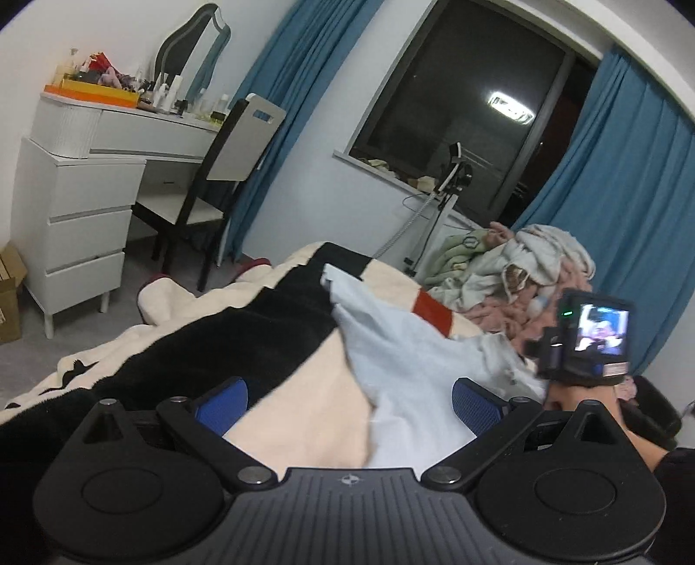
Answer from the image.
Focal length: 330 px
[INFO] closer one (pixel [474, 115], the pale blue garment at [404, 357]): pale blue garment at [404, 357]
[INFO] pixel [408, 117] depth (meters): 1.6
[INFO] nearest pick (pixel [338, 61], pixel [146, 292]): pixel [146, 292]
[INFO] estimated depth of pixel [388, 145] (meters): 1.6
